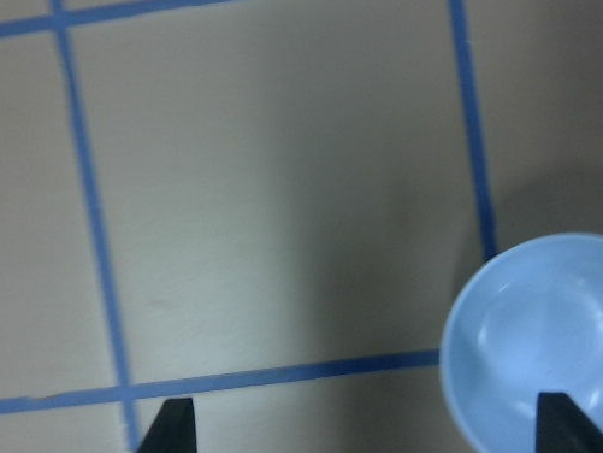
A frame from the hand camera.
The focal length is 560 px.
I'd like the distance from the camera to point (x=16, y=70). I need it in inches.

14.0 inches.

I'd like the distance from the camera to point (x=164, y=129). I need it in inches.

13.8 inches.

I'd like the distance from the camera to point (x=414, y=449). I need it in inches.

13.9 inches.

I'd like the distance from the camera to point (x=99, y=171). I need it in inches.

14.0 inches.

